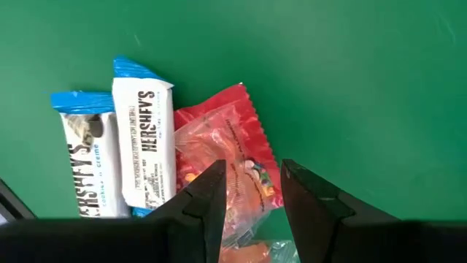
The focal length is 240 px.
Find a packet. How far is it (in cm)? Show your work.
Position in the image: (85, 108)
Edge pixels: (70, 159), (117, 150)
Span in the image = sqrt((117 - 70)**2 + (159 - 150)**2) = 48 px
Actual span ~ 2.7 cm
Distance from the camera = focal length * actual span / span in the image = 240 * 2.7 / 48 = 13.5 cm
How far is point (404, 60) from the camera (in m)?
0.114
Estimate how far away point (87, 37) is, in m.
0.126
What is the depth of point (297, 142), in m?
0.129
